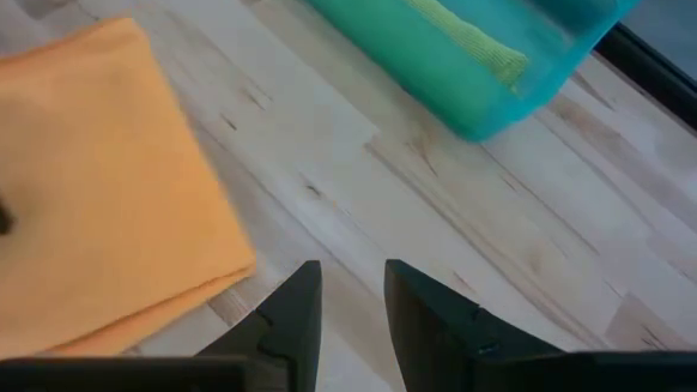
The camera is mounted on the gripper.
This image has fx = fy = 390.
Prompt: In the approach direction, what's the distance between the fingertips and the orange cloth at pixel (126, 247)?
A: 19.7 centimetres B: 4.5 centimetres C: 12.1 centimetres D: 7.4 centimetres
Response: C: 12.1 centimetres

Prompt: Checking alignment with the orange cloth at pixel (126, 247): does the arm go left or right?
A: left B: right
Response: A: left

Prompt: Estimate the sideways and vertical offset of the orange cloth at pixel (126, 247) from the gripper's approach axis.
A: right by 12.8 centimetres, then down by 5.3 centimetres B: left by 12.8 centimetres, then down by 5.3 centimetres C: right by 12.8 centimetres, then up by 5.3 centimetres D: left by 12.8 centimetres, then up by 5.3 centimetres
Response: B: left by 12.8 centimetres, then down by 5.3 centimetres

